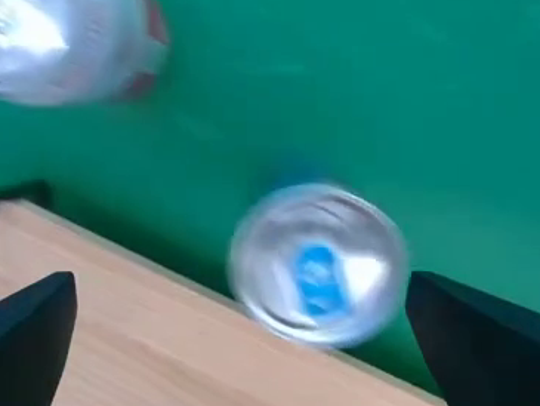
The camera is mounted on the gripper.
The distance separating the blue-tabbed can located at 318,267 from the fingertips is 0.049 meters.
